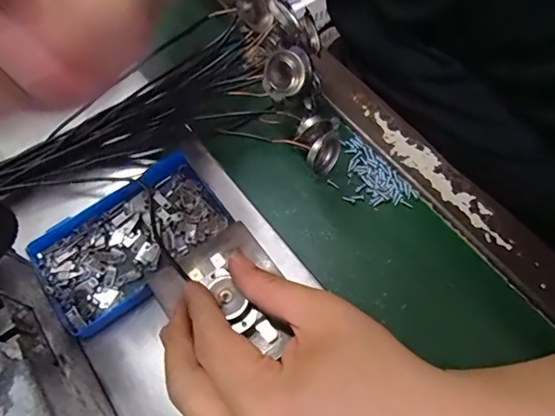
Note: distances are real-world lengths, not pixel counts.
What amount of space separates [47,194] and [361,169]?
0.729 ft

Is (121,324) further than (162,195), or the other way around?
(162,195)

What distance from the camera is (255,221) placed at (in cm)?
30.6

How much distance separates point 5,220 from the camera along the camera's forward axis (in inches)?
8.14

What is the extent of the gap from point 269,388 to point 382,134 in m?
0.231

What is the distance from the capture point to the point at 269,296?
0.233 metres

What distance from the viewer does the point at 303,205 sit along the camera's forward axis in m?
0.331

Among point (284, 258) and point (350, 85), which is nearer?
point (284, 258)

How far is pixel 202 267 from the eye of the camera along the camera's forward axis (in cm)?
26.6

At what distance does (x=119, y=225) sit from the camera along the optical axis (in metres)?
0.303

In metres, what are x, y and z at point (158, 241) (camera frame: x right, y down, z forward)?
(-0.076, 0.021, 0.299)

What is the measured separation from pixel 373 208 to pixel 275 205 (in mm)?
70

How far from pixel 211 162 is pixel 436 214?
6.43 inches

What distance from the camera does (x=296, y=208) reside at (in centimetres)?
32.9

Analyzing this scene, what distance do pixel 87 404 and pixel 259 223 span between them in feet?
0.458

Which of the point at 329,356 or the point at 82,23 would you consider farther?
the point at 329,356

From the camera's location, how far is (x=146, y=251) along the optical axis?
0.970 ft

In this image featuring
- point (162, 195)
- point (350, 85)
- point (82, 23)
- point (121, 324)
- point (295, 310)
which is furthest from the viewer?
point (350, 85)

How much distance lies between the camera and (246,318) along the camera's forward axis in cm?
24.0

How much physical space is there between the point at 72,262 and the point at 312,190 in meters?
0.165

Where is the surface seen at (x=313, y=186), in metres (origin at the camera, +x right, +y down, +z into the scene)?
(0.027, -0.016, 0.337)

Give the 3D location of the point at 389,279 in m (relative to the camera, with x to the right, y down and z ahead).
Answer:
(0.075, 0.047, 0.304)

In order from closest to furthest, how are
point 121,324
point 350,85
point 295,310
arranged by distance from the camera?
point 295,310, point 121,324, point 350,85
